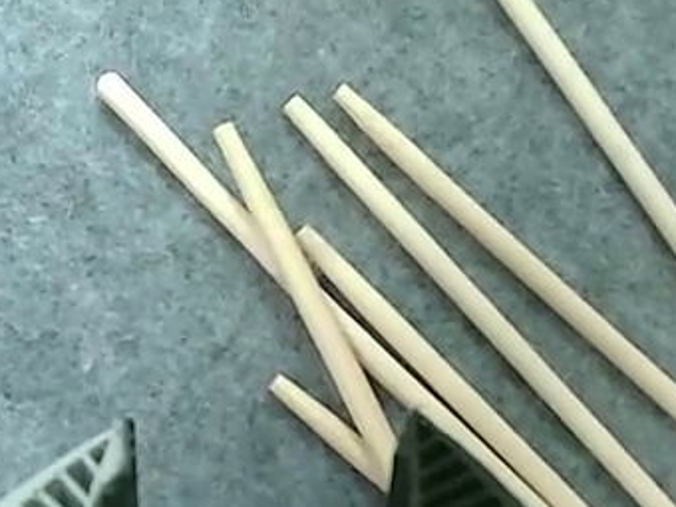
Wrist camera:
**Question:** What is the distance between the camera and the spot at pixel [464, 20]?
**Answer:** 0.209 meters.

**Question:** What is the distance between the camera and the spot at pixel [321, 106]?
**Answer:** 0.195 meters.

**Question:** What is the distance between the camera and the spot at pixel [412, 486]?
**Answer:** 0.116 meters.

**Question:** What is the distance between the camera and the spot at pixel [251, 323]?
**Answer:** 0.179 meters.

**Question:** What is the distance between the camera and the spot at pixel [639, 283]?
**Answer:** 0.206 meters.

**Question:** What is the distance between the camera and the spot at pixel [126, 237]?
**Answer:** 0.176 meters.

